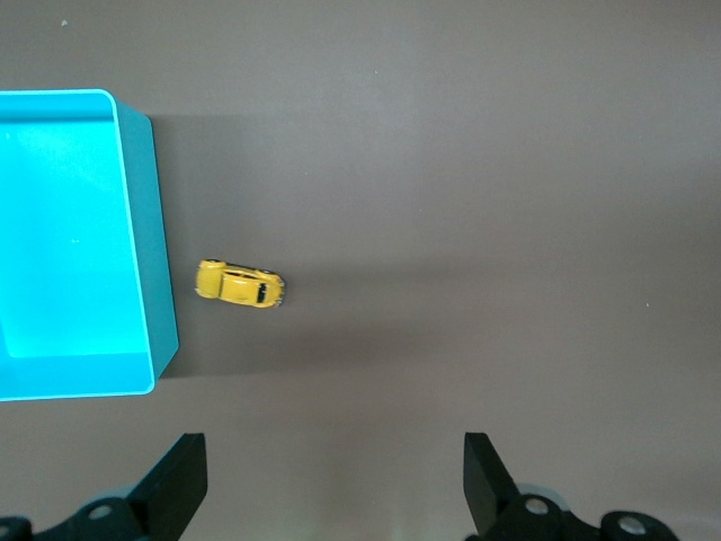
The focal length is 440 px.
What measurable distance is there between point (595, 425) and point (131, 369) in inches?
25.17

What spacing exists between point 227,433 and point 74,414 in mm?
208

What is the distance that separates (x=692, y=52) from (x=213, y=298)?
0.66 metres

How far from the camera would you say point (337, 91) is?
515mm

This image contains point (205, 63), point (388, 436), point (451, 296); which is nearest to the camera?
point (205, 63)

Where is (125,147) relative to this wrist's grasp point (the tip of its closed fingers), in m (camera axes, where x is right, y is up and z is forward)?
(-0.220, 0.186, 0.254)

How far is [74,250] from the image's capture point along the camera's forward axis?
548mm

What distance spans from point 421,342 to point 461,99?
311 millimetres

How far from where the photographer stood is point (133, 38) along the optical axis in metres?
0.49

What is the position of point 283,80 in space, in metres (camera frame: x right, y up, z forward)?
(-0.095, 0.229, 0.510)

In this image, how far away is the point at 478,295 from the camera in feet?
1.90

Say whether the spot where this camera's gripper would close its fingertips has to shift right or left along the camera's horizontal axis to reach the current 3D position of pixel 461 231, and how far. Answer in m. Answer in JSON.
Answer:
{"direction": "right", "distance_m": 0.135}

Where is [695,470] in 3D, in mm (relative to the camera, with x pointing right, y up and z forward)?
(501, -295, 655)

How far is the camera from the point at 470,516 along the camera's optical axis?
0.66 metres

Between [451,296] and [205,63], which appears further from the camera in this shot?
[451,296]

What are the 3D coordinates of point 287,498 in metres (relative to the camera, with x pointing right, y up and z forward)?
(-0.112, -0.328, 0.637)

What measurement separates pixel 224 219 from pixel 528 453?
1.770 ft

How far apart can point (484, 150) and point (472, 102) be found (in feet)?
0.20

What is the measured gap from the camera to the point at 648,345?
0.60 m

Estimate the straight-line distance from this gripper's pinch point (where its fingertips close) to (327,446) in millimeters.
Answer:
493

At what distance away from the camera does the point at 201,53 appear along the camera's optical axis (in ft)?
1.64

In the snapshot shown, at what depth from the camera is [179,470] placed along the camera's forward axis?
129 mm

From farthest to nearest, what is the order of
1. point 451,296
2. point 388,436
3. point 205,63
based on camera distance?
point 388,436, point 451,296, point 205,63

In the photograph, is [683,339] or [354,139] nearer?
[354,139]

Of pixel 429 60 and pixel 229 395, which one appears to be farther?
pixel 229 395

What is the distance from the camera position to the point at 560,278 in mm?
578

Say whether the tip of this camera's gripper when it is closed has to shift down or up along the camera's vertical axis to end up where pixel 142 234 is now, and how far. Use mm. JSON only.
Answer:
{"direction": "up", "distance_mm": 105}
